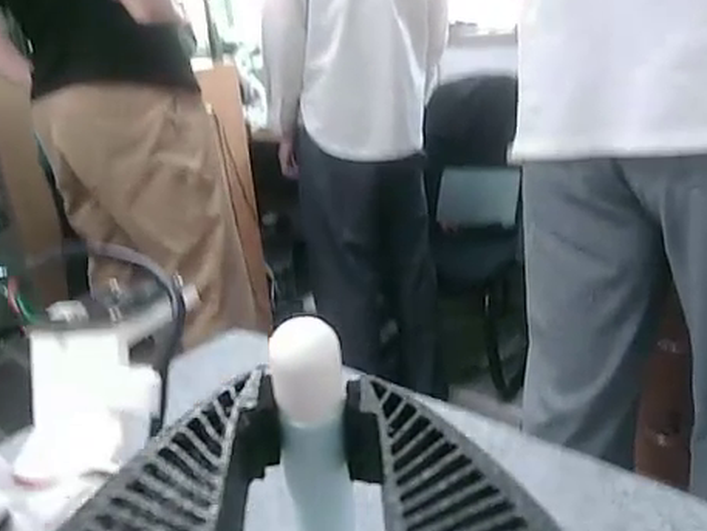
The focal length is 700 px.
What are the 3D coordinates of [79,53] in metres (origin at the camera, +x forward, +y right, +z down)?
(1.166, -0.450, -0.349)

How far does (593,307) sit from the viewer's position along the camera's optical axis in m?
0.768

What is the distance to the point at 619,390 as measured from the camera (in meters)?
0.801

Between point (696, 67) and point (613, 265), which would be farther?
point (613, 265)

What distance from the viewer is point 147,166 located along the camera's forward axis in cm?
118.6

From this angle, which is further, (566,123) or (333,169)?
(333,169)

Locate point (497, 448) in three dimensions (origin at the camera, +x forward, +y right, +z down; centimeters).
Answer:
(58.6, 12.0, 15.3)

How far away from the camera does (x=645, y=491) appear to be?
528 mm

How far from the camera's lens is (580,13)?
2.059ft

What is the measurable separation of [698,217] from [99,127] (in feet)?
2.993

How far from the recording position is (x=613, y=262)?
738mm

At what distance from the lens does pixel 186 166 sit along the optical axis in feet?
3.994

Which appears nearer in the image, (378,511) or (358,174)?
(378,511)

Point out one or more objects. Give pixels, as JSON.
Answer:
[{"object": "pale stick", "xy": [317, 510]}]

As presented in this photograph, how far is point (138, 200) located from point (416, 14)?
0.553m

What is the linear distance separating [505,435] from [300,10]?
0.769m

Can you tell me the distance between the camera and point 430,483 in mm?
98

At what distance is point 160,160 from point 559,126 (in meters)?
0.737
